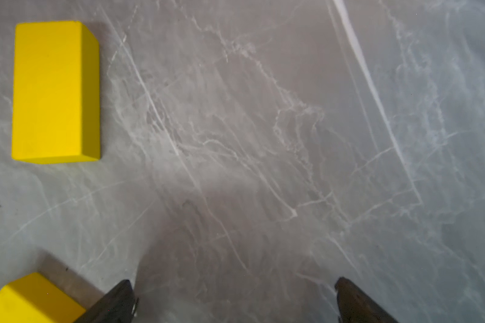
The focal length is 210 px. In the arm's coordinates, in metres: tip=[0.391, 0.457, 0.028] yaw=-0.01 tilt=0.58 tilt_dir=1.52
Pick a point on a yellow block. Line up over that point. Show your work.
Yellow block: pixel (55, 106)
Where the gripper would land: (236, 283)
Gap right in the picture: about -0.085 m
Gap up in the picture: about 0.078 m
Picture right, in the arm's axes = (cos(yaw), sin(yaw)) = (cos(-0.01), sin(-0.01)) = (1.000, -0.010)
Picture up, in the arm's axes = (-sin(yaw), cos(yaw)) = (0.010, 1.000)
Move = gap right * picture right + gap up * picture up = -0.085 * (1.000, -0.010) + 0.078 * (0.010, 1.000) = (-0.084, 0.079) m
Goal = tip + move = (0.391, 0.457) + (-0.084, 0.079) = (0.307, 0.536) m
Distance to move = sqrt((-0.084)^2 + 0.079^2) = 0.115 m
Lined up before the move (within 0.02 m)? 0.115 >= 0.02, so no
